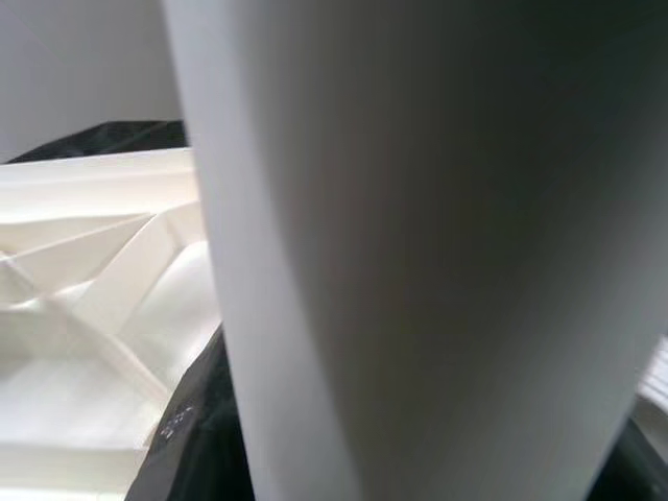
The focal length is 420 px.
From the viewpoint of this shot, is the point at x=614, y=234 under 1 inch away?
no

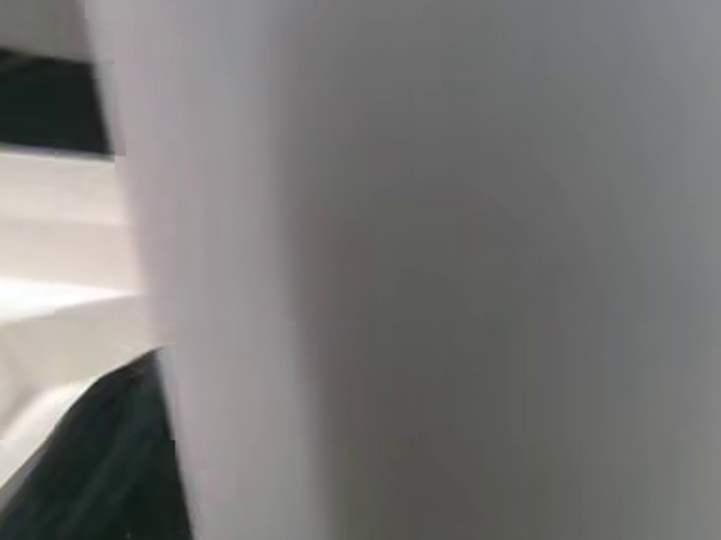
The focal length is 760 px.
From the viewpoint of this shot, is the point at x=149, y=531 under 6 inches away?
yes

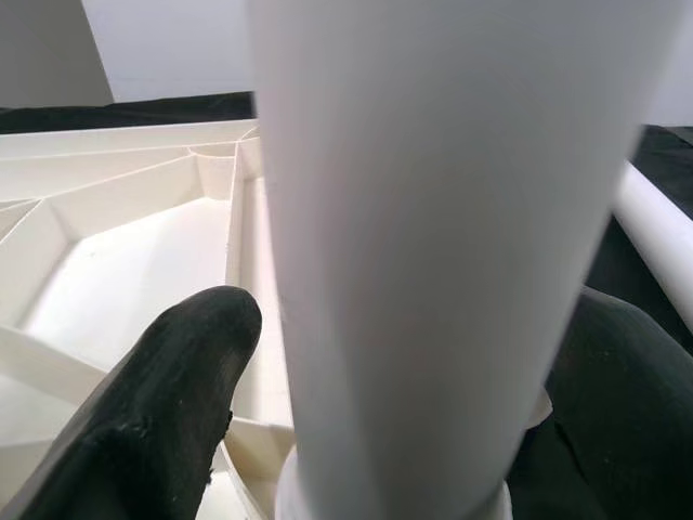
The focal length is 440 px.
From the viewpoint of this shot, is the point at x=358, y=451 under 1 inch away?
no

